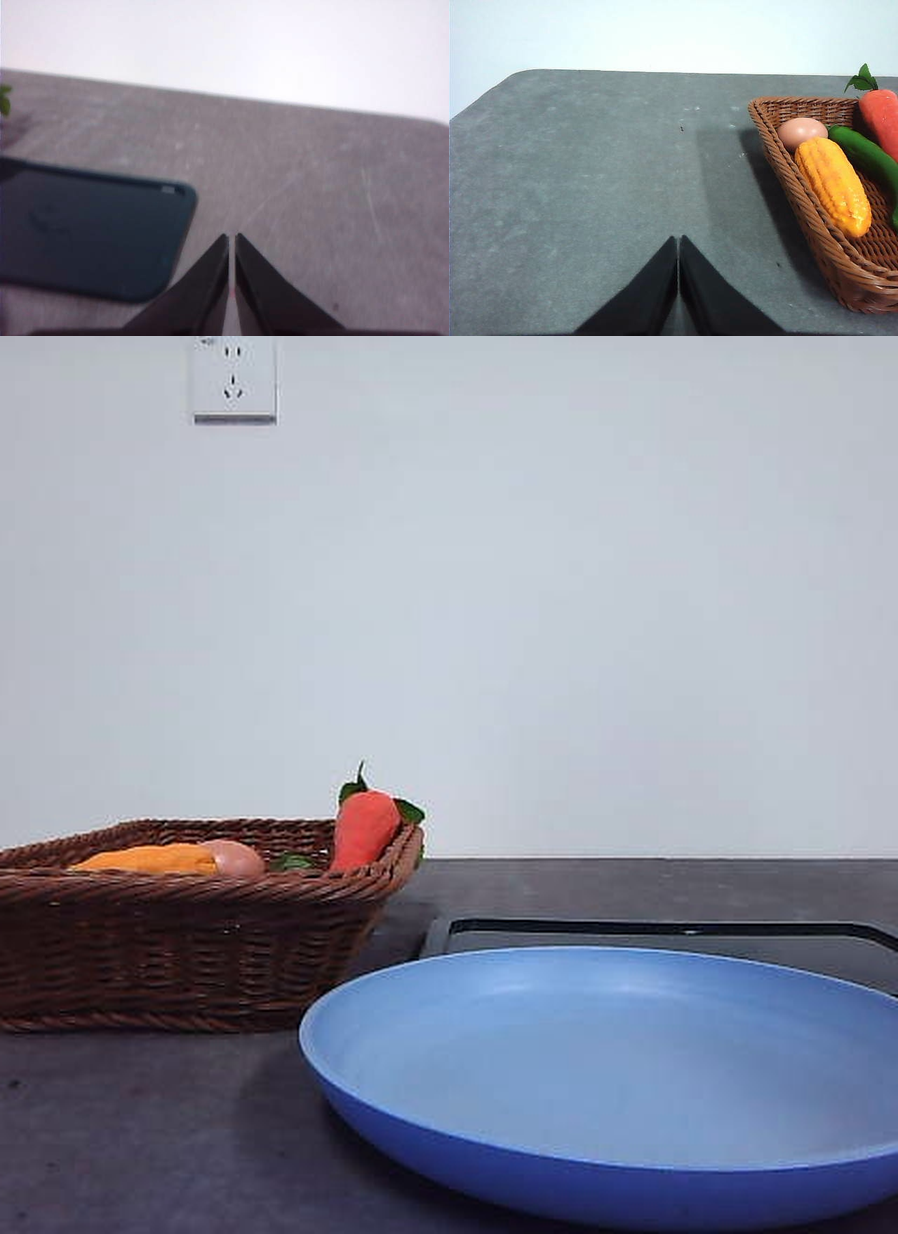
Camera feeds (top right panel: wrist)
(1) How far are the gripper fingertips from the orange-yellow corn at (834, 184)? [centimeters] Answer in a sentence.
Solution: Right now, the orange-yellow corn at (834, 184) is 19.9 centimeters from the gripper tips.
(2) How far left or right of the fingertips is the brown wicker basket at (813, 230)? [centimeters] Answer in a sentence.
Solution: I need to move sideways to line up with the brown wicker basket at (813, 230), and the move is 9.1 centimeters right.
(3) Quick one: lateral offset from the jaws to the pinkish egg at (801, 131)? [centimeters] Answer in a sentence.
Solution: The left-right offset of the pinkish egg at (801, 131) with respect to the end effector is 14.6 centimeters right.
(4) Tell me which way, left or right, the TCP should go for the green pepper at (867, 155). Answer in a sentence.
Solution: Horizontally, the green pepper at (867, 155) is offset from the gripper to the right.
